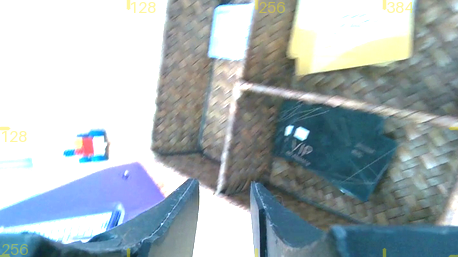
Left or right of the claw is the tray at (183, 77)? Pretty sure it's left.
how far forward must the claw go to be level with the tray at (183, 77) I'd say 17 centimeters.
